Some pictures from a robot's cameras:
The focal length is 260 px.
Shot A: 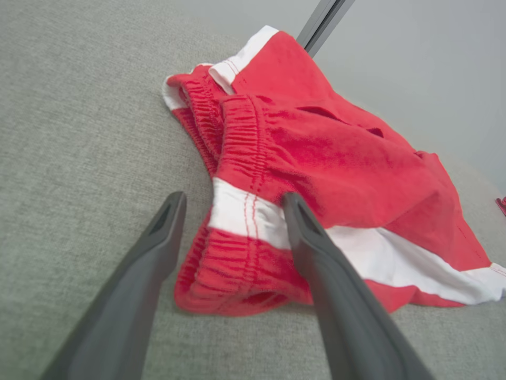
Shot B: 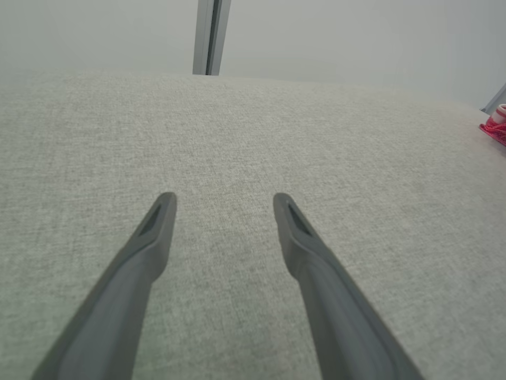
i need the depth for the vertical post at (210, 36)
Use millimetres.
531 mm.
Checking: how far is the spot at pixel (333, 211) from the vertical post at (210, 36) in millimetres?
524 mm.
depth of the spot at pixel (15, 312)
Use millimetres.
84 mm.
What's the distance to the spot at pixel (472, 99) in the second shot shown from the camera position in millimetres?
922 mm.
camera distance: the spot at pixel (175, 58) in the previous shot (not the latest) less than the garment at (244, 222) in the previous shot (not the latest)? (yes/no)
No.
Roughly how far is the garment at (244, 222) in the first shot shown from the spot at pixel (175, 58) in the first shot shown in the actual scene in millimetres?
166 mm.
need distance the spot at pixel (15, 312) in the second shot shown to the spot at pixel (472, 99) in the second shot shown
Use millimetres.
1244 mm.
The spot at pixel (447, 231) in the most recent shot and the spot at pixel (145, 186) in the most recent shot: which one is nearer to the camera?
The spot at pixel (145, 186) in the most recent shot.
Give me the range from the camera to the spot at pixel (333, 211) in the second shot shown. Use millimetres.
154 mm.
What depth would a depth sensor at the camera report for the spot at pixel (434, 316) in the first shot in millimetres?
177 mm.
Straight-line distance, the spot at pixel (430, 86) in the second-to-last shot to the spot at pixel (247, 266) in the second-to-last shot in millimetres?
824 mm.
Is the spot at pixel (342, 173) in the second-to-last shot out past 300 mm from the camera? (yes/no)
No.
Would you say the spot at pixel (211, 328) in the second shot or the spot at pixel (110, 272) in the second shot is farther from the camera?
The spot at pixel (211, 328) in the second shot.
